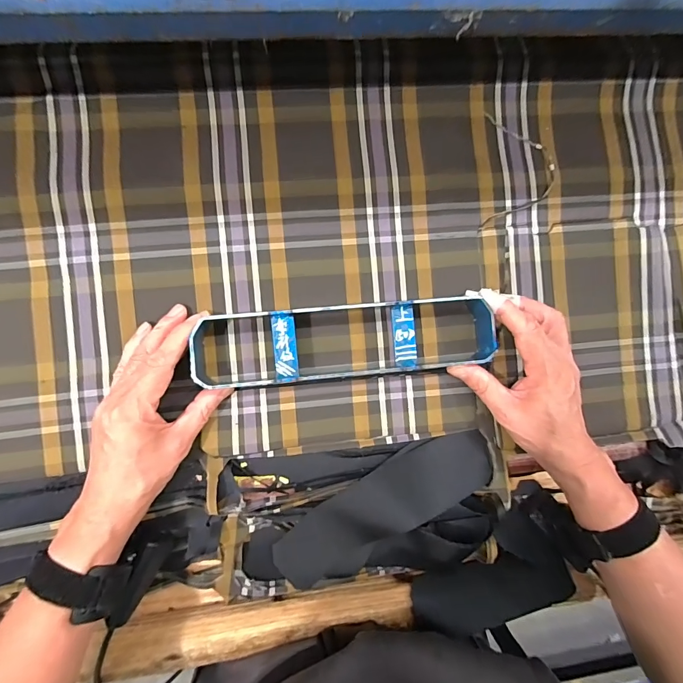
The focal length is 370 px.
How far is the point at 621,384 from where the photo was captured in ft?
1.228

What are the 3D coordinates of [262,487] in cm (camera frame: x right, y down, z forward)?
(-7.2, 13.4, 34.1)

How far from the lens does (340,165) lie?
34.6 centimetres

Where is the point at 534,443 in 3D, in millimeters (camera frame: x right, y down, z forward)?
(164, 87, 316)

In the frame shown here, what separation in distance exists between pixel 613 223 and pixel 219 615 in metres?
0.537

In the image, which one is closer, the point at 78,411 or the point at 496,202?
the point at 78,411

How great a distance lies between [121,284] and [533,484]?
1.483 feet

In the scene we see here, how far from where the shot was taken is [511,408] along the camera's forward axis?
0.323 meters

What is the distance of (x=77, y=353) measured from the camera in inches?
12.76

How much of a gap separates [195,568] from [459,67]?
1.758 ft

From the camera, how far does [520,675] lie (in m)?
0.243

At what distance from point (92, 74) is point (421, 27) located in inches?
11.00

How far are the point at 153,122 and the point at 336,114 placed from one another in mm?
170

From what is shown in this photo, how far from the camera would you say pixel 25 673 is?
0.230m

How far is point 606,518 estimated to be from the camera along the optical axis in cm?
29.9

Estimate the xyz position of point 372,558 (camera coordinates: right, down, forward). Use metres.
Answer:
(0.031, 0.215, 0.369)

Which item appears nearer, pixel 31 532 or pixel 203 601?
pixel 31 532

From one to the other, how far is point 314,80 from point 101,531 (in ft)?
1.353

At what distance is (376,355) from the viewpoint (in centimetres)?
35.0

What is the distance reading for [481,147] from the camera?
36.0cm

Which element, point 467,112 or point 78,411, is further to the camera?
point 467,112
